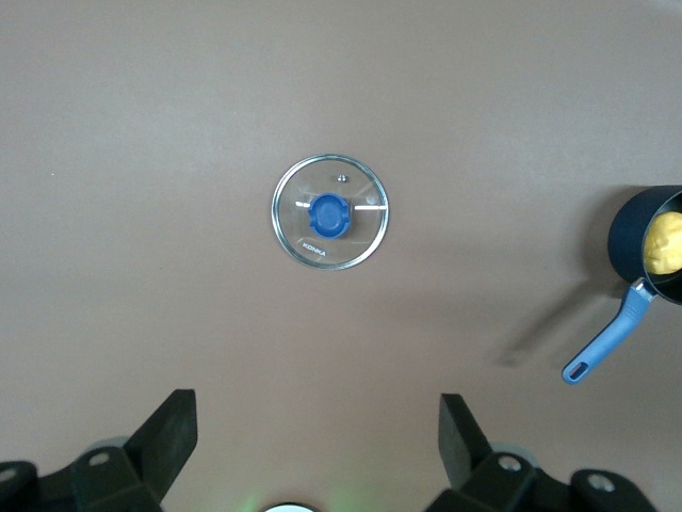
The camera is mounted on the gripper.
[INFO] the blue knob seen at (330, 212) width, estimated: 56mm.
[INFO] camera range to the blue knob seen at (330, 212): 566mm.
